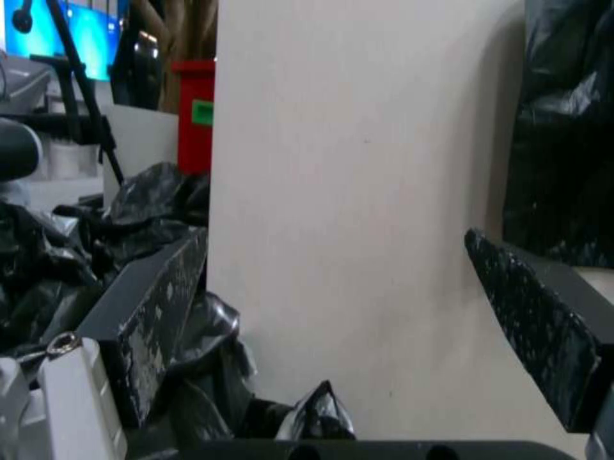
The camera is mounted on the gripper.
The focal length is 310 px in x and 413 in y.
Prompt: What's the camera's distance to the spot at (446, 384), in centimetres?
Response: 52.8 centimetres.

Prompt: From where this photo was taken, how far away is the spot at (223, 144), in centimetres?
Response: 56.2 centimetres.

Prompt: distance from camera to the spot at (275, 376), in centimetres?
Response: 60.1 centimetres.

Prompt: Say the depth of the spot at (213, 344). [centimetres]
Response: 43.6 centimetres.

